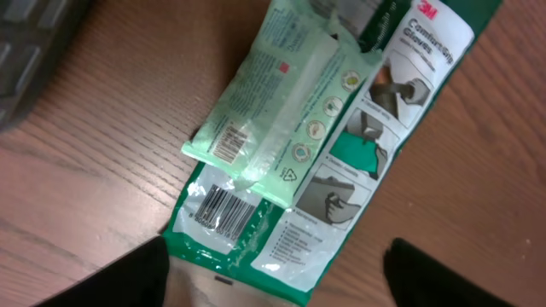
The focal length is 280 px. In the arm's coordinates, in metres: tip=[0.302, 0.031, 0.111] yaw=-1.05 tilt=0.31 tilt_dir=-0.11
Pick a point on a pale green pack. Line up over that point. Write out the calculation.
Pale green pack: at (262, 133)
Going straight down, the gripper lands at: (247, 176)
Error right in the picture ≈ 0.009 m
Error up in the picture ≈ 0.030 m
Picture right, in the arm's axes = (cos(yaw), sin(yaw)) = (cos(-1.05), sin(-1.05)) = (0.498, -0.867)
Picture up, in the arm's axes = (-sin(yaw), cos(yaw)) = (0.867, 0.498)
Move = error right * picture right + error up * picture up = 0.009 * (0.498, -0.867) + 0.030 * (0.867, 0.498) = (0.030, 0.007) m
Target = tip + move = (0.302, 0.031) + (0.030, 0.007) = (0.332, 0.038) m
Length of the move = sqrt(0.030^2 + 0.007^2) = 0.031 m
Already lined up (within 0.02 m)? 0.031 >= 0.02, so no
